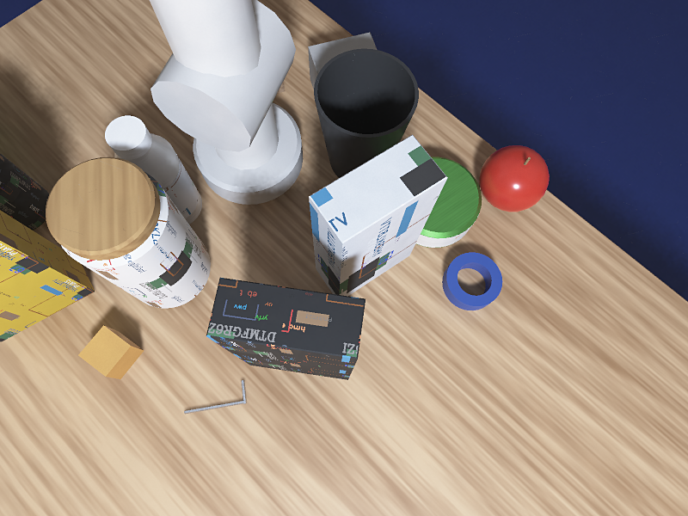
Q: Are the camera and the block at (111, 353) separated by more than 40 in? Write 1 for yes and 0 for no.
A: 0
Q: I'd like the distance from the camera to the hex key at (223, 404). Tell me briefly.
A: About 16.9 in.
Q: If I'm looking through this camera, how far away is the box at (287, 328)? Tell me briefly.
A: 11.3 in or so.
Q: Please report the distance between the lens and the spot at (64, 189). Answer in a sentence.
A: That's 12.8 in.
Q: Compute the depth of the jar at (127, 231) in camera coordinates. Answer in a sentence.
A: It's roughly 12.5 in from the lens.
